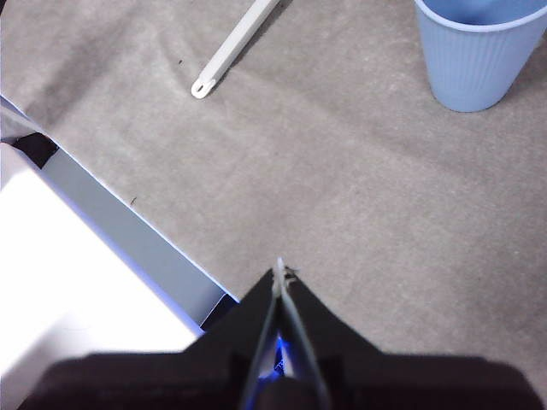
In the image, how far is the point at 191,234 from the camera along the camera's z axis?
0.343 m

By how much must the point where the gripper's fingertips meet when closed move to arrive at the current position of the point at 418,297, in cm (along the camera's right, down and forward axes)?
(9.6, 4.0, 13.6)

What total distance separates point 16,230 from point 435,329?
42.3 cm

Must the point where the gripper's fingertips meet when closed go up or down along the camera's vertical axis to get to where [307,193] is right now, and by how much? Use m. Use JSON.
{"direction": "up", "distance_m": 0.035}

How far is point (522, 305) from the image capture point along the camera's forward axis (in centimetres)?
24.8

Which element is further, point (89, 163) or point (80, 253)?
point (89, 163)

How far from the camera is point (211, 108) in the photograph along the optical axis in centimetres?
37.9

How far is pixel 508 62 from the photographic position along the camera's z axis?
23.0cm

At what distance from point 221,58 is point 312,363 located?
1.169 feet

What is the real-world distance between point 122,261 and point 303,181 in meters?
0.186

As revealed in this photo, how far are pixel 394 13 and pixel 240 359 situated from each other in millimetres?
354

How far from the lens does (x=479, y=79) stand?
0.815 feet

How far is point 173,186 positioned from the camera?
36.5 cm

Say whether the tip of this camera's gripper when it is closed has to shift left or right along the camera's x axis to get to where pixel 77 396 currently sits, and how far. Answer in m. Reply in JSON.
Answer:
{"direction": "left", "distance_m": 0.028}

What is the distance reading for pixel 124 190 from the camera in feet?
1.255

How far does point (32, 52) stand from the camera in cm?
50.0

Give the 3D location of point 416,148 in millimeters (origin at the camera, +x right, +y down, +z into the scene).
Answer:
(106, -43, 301)

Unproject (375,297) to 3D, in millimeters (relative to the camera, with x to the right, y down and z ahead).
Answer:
(69, 68, 278)

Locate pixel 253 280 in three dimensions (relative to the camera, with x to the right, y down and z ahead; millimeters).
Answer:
(-22, 62, 312)

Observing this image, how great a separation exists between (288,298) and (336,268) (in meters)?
0.194

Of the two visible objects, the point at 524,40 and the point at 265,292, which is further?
the point at 524,40

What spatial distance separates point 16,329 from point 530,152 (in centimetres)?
47.4

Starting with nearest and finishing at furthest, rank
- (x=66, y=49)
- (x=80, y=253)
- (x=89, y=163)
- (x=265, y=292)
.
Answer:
(x=265, y=292), (x=80, y=253), (x=89, y=163), (x=66, y=49)

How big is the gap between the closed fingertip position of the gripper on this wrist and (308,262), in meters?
0.171

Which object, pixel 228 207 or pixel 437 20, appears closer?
pixel 437 20

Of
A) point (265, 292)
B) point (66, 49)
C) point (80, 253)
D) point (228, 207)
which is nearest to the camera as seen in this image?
point (265, 292)

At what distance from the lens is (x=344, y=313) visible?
0.282m
